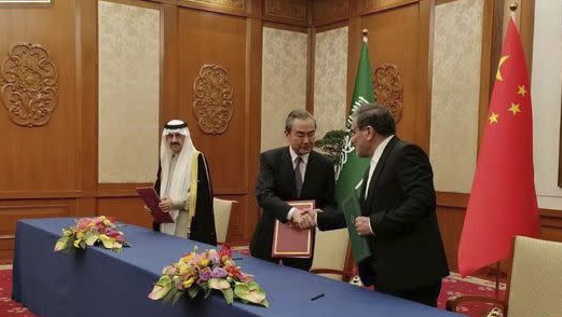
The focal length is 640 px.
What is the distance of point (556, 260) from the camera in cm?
285

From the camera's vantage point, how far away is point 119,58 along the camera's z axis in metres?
7.90

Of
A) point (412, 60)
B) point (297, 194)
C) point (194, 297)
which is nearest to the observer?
point (194, 297)

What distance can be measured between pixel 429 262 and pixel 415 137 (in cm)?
517

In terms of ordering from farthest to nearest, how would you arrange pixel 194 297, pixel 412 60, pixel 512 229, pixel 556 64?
pixel 412 60 → pixel 556 64 → pixel 512 229 → pixel 194 297

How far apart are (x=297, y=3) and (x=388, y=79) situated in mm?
2089

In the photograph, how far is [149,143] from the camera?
320 inches

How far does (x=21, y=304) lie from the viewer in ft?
16.7

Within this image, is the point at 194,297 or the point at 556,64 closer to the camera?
the point at 194,297

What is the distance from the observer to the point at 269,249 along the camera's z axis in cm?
377

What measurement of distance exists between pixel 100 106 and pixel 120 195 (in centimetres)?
112

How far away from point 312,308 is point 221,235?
8.77 ft

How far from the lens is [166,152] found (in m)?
4.65

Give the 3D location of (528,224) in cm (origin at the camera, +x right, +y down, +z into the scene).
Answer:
(184, 49, 473)

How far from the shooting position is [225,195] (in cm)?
877

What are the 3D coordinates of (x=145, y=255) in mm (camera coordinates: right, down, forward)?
(-737, 524, 3443)

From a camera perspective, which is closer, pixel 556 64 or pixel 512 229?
pixel 512 229

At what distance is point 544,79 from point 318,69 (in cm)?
370

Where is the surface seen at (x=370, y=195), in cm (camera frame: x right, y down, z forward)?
(38, 16, 272)

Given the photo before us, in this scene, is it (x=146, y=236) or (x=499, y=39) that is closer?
(x=146, y=236)

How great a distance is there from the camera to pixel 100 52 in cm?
778

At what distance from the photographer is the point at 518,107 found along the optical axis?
4.80m

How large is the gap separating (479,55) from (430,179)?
185 inches
